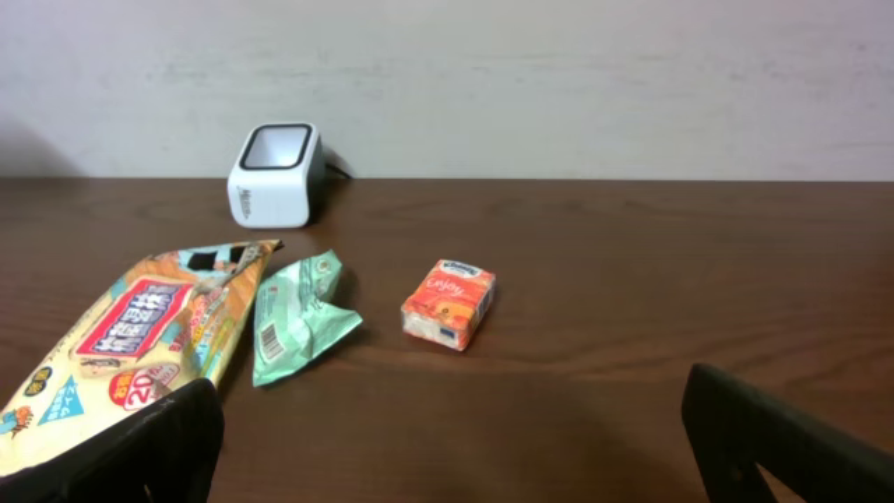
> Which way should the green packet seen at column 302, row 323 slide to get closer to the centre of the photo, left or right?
Right.
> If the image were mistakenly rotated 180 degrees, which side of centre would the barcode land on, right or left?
Right.
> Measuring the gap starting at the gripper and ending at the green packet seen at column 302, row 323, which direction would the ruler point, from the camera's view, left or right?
Left.
